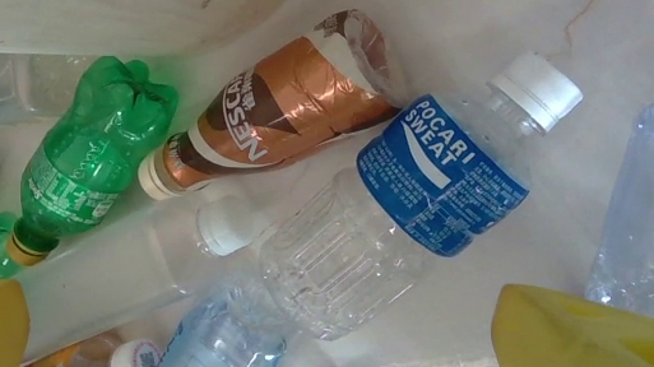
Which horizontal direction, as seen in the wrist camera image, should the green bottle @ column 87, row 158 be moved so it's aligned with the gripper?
Right

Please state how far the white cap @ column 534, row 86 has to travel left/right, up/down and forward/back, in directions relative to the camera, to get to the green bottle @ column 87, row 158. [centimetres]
21.2 cm left, 3.5 cm down, 9.5 cm forward

